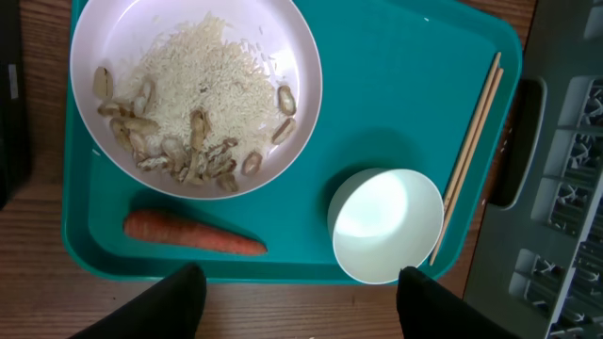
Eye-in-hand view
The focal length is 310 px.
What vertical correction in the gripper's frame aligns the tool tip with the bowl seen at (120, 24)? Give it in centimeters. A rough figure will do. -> up: 7 centimeters
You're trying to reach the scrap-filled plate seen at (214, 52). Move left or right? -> left
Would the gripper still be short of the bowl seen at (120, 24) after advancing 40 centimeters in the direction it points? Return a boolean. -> false
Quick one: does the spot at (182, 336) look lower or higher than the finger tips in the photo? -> lower
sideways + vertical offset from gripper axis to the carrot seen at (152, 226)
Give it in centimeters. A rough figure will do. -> left: 12 centimeters; down: 8 centimeters
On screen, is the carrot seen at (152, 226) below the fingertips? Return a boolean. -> false
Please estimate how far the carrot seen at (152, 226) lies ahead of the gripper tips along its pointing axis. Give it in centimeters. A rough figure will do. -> 13 centimeters
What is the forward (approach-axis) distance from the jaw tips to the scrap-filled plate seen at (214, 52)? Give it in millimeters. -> 189 millimeters
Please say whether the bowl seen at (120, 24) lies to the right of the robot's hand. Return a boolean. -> false
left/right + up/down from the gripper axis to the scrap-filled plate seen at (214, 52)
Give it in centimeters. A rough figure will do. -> left: 7 centimeters; up: 5 centimeters
